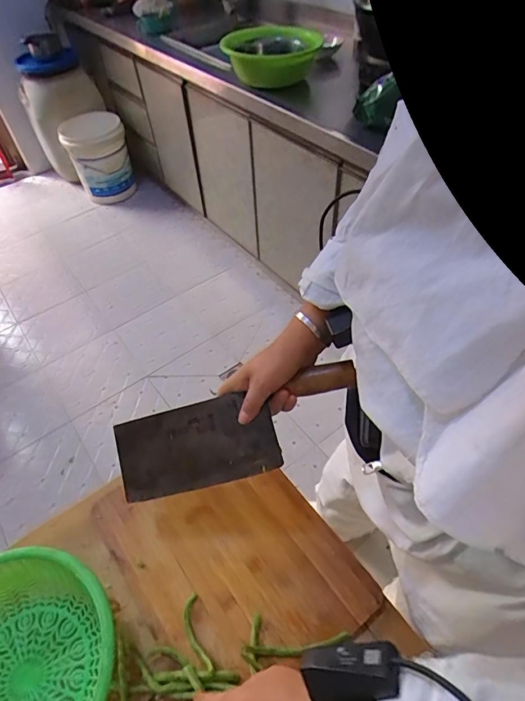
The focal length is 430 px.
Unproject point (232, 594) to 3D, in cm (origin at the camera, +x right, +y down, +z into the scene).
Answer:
(-3.5, 28.6, 50.7)

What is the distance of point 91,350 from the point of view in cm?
171.1

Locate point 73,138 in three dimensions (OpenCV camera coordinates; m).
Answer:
(-0.882, -0.990, 2.021)

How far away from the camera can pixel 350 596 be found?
0.49 m

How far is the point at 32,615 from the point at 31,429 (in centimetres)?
110.8

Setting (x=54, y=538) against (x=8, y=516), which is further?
(x=8, y=516)

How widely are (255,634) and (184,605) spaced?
0.09 metres

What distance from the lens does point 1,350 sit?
1737 mm

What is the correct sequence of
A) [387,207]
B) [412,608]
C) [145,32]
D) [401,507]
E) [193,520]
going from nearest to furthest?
1. [387,207]
2. [401,507]
3. [412,608]
4. [193,520]
5. [145,32]

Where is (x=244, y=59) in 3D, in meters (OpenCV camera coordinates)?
(-0.051, -0.803, 1.195)

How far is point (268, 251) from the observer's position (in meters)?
1.73

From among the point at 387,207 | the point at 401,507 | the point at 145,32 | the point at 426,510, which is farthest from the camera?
the point at 145,32

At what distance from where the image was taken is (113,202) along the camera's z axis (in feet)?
7.37

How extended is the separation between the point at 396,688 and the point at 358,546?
92.8cm

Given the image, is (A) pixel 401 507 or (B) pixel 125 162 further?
(B) pixel 125 162

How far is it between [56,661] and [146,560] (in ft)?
0.45

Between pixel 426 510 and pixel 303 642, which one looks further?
pixel 303 642

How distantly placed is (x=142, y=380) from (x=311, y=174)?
91.9 cm

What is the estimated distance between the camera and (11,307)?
1.87 meters

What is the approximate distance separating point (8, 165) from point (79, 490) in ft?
6.36

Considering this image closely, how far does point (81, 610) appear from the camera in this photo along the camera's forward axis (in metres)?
0.52

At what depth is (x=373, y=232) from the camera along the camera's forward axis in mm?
254

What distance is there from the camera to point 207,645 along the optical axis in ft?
1.56
